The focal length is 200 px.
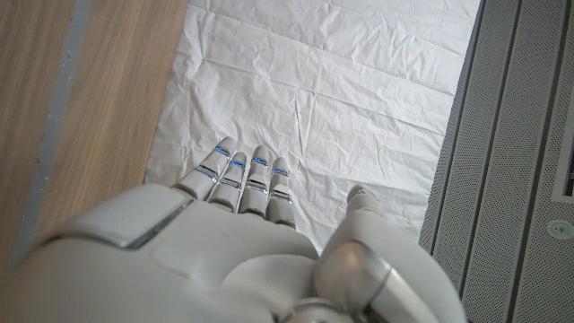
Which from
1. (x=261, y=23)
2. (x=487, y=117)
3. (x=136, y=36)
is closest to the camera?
(x=136, y=36)

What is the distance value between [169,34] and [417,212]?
2.690ft

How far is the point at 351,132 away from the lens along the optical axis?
57.7cm

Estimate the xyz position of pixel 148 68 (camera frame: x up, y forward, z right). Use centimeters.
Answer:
(16.5, 36.4, -24.7)

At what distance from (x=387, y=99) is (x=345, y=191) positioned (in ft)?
0.94

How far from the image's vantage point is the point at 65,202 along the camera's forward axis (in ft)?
0.82

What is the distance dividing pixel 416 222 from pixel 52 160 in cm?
83.9

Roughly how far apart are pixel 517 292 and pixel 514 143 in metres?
0.67

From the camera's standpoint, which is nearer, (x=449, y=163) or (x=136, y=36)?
(x=136, y=36)

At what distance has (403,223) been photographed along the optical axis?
64.4 centimetres

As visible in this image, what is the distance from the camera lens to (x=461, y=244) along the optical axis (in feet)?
3.81

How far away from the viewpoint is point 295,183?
54.4cm

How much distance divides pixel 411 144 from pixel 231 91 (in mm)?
560

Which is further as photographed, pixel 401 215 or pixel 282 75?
pixel 401 215

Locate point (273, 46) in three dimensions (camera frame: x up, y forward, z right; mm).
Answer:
(288, 517, -26)

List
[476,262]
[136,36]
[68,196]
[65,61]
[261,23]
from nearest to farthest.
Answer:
[65,61], [68,196], [136,36], [261,23], [476,262]

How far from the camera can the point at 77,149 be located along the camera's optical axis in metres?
0.25

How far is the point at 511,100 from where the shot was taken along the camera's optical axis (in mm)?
1080

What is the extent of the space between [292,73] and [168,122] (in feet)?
1.08

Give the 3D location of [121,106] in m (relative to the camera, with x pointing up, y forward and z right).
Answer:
(0.087, 0.313, -0.255)

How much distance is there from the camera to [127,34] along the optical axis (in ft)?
0.95

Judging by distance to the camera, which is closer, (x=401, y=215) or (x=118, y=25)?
(x=118, y=25)

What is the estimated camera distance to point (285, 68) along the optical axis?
0.53 m
